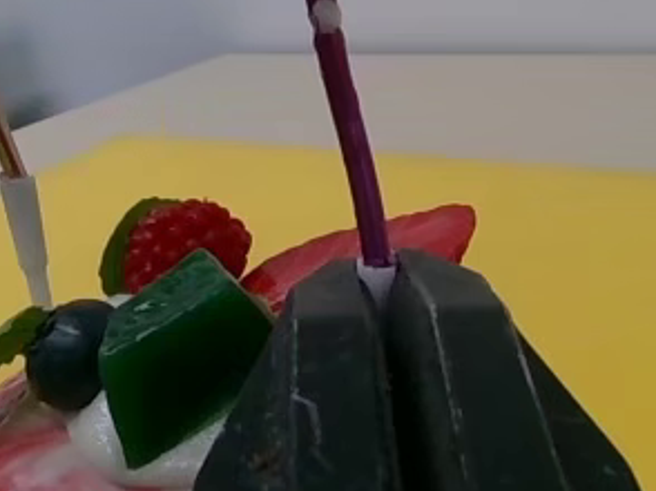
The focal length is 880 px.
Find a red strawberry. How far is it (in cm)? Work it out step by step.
Position in the image: (161, 228)
Opposite edges: (108, 246), (248, 246)
Span in the image = 248 - 108 = 140 px
Physical span: about 2.1 cm
Distance = focal length * physical span / span in the image = 880 * 2.1 / 140 = 13.2 cm
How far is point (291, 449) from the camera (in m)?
0.064
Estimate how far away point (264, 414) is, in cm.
7.0
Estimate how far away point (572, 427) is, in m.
0.068
